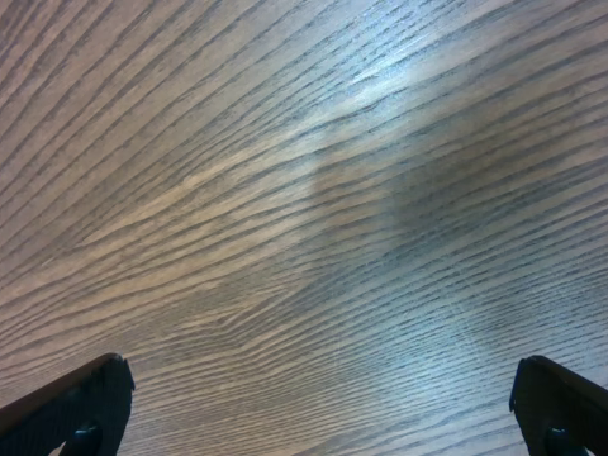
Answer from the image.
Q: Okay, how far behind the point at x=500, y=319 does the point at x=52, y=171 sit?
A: 42 mm
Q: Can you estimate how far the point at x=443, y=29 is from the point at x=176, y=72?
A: 117 mm
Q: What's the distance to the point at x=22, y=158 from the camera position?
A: 230 mm
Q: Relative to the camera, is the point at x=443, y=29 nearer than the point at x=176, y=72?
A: yes
